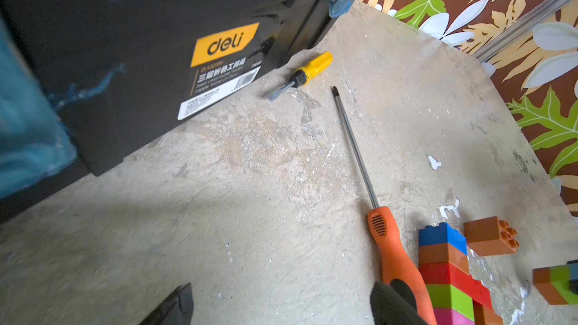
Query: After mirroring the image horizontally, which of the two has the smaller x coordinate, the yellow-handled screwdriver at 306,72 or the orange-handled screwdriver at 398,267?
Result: the orange-handled screwdriver
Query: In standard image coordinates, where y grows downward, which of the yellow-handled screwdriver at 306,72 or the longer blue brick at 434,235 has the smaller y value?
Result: the yellow-handled screwdriver
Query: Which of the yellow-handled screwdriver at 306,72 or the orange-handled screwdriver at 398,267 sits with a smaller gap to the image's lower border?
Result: the orange-handled screwdriver
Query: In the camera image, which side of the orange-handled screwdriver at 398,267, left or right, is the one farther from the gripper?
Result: right
